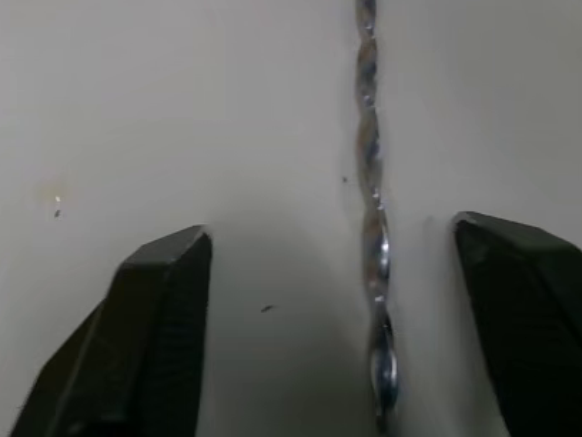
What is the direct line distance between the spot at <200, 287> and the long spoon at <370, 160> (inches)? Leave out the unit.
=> 1.6
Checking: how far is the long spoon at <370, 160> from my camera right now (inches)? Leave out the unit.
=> 4.2
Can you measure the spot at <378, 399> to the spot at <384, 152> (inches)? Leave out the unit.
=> 1.7
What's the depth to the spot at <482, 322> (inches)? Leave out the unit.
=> 3.3
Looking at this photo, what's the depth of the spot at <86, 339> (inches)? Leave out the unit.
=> 2.6
